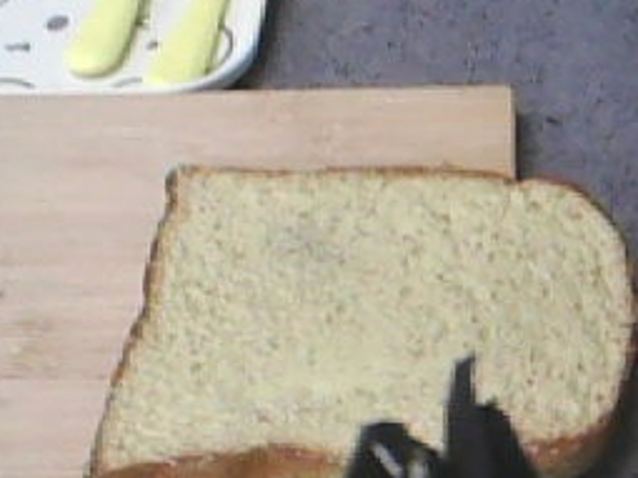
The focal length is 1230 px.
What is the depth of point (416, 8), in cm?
50.4
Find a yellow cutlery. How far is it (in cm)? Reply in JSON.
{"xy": [186, 53], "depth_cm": 47.9}
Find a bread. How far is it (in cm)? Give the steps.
Pixel: (313, 301)
Endpoints: (128, 341), (631, 341)
Size in pixels = 631 − 128 = 503 px
True size ≈ 13.9 cm
Distance = focal length × true size ÷ size in pixels = 1230 × 13.9 ÷ 503 = 34.0 cm
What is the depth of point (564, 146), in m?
0.44
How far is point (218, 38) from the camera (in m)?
0.49
